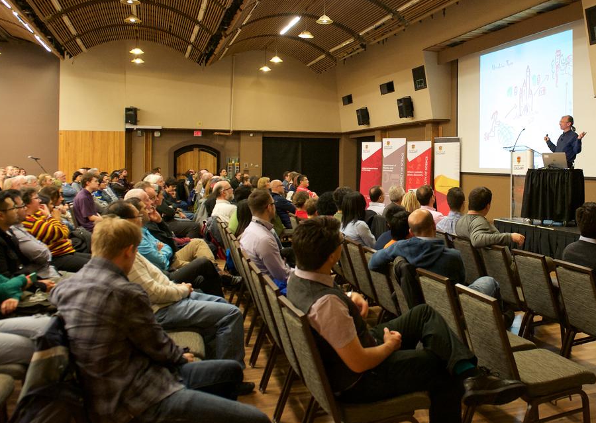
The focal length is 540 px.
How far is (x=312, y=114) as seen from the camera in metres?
17.9

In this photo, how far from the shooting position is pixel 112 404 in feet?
6.40

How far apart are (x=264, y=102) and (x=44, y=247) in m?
14.0

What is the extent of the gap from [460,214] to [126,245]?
12.0ft

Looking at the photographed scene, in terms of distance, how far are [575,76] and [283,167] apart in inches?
425

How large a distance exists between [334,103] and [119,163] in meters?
7.13

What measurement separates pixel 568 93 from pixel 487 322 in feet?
25.3

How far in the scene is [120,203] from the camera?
12.2ft

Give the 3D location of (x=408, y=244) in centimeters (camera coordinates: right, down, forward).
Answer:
(70, 21, 340)

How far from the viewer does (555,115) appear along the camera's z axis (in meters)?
9.11

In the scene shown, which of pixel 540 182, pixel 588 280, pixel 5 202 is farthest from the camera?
pixel 540 182

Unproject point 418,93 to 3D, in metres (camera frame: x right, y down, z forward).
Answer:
(2.89, -2.85, 12.83)

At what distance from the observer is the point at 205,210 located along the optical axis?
302 inches

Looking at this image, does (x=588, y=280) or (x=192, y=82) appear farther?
(x=192, y=82)

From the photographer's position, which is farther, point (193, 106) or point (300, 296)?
point (193, 106)

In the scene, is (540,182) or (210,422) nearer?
(210,422)

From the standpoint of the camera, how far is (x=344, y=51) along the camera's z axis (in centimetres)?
1514

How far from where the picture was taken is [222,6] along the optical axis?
1106cm

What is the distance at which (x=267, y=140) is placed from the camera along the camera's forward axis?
1802 cm

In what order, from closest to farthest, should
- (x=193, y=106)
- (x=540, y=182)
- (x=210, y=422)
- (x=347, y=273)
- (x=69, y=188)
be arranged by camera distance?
(x=210, y=422) → (x=347, y=273) → (x=540, y=182) → (x=69, y=188) → (x=193, y=106)

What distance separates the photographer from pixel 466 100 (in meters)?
11.7

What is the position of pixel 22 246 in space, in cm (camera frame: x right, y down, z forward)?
(-195, 25, 392)

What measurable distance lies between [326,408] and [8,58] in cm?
1732
